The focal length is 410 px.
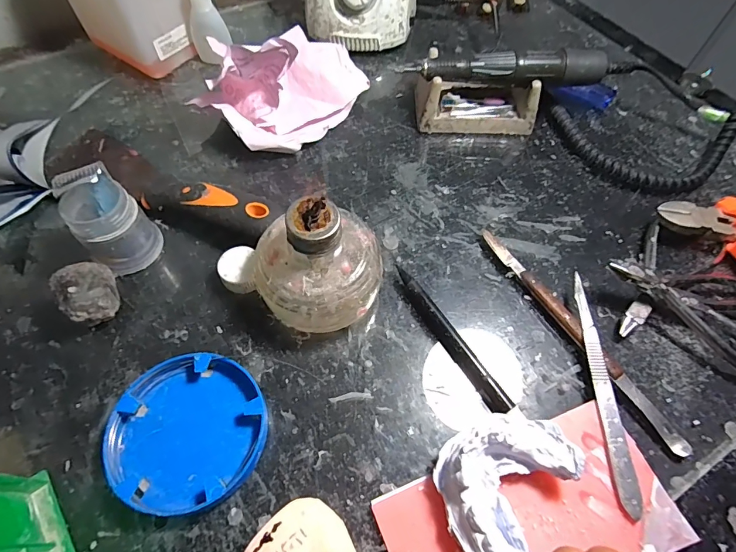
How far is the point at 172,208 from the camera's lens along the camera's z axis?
0.954 feet

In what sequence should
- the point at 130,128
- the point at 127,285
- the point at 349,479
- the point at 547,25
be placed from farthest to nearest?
the point at 547,25
the point at 130,128
the point at 127,285
the point at 349,479

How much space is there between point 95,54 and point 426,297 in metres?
0.40

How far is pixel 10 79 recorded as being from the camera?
1.229 ft

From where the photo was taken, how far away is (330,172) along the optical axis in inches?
13.09

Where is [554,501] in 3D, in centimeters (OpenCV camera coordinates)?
(9.8, 11.8, 21.5)

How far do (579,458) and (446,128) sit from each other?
0.27 meters

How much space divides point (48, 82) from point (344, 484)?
0.43 metres

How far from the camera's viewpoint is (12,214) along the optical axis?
0.29 m

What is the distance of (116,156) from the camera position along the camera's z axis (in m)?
0.32

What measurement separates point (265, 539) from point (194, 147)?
0.29m

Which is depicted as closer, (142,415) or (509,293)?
(142,415)

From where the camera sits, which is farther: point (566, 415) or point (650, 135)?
point (650, 135)

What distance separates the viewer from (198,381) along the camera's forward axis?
0.24 m

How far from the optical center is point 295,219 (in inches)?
8.35

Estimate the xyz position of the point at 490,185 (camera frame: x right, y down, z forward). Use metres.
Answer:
(0.100, -0.073, 0.332)

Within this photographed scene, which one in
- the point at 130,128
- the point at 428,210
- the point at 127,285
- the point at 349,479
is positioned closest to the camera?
the point at 349,479

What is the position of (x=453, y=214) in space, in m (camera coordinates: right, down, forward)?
(0.066, -0.047, 0.315)

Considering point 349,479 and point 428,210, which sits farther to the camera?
point 428,210

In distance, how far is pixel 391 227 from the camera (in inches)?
12.07

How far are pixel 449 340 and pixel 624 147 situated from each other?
0.26 metres

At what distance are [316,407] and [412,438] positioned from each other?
5.8 centimetres

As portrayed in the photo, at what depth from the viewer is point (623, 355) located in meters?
0.26
